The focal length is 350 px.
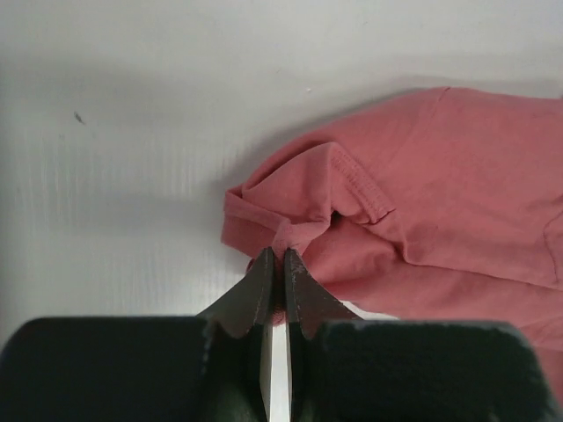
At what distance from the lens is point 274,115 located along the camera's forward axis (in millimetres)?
212

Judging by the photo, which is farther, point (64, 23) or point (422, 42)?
point (422, 42)

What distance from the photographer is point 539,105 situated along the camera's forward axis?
0.206 metres

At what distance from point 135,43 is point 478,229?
0.238 meters

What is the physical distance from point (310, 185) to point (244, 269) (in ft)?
0.270

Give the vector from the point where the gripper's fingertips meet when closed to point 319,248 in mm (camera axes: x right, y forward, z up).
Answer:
(24, 40, 1)

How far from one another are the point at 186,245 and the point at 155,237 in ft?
0.061

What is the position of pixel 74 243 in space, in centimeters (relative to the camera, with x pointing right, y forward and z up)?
(-11.9, 20.0, -1.4)

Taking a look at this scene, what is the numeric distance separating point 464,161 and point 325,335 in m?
0.210

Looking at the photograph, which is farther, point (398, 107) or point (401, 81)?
point (401, 81)

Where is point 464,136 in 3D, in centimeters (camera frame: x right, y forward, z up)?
(10.9, 20.2, 4.8)

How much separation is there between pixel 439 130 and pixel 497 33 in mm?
110

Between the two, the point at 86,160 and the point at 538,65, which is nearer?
the point at 86,160

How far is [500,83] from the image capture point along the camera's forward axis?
0.246m

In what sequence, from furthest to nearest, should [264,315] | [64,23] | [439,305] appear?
[439,305] → [64,23] → [264,315]

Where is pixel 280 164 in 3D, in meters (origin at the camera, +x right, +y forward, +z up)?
(0.000, 0.190, 0.029)

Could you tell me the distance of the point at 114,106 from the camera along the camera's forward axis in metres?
0.193

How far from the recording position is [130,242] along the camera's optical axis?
20.7cm

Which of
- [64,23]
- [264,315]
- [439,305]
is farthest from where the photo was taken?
[439,305]

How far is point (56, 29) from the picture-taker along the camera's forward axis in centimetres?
18.0

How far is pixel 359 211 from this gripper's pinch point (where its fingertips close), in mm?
68

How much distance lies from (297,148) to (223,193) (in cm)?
5.6

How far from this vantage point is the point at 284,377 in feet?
0.764

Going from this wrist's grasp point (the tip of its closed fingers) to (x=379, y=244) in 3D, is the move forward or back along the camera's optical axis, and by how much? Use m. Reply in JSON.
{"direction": "forward", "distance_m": 0.056}

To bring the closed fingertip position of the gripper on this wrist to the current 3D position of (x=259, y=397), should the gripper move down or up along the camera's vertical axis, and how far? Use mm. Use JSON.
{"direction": "down", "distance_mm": 18}

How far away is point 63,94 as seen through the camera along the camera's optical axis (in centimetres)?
18.6

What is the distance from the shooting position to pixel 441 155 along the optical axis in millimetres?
203
